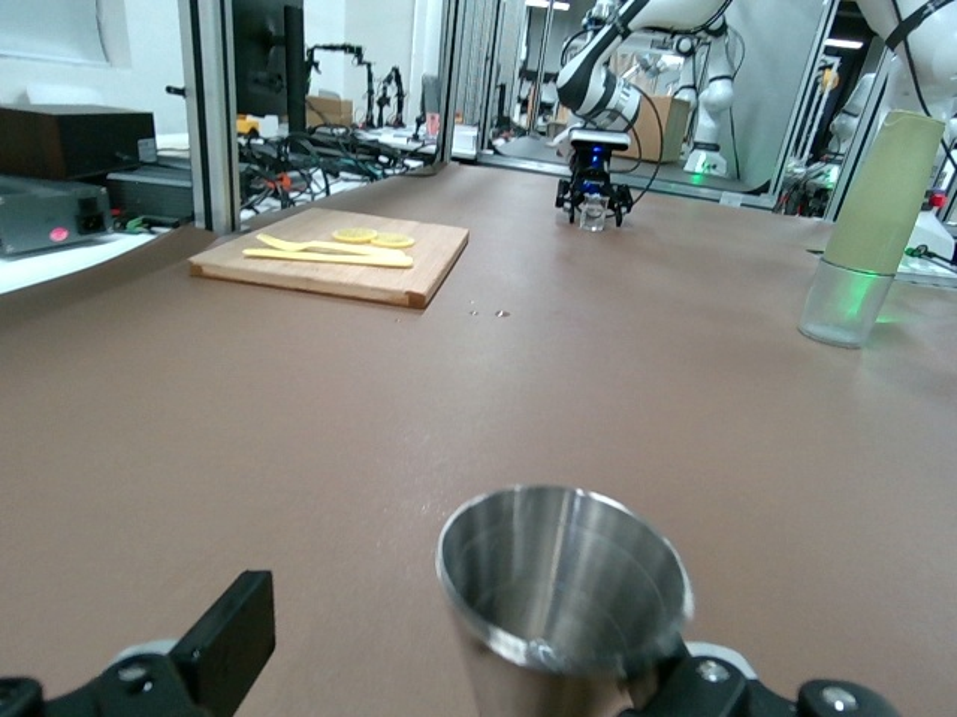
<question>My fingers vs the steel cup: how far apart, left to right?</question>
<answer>Probably 3.2 cm to the right.</answer>
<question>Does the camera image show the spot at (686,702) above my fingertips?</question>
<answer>No.</answer>
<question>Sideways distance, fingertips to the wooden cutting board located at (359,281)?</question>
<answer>Maybe 11.2 cm to the left.</answer>
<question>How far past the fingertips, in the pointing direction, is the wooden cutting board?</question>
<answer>About 41.5 cm, forward only.</answer>
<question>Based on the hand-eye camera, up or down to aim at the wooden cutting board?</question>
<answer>Up, in its own frame.</answer>
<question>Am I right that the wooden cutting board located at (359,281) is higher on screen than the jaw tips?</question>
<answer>Yes.</answer>
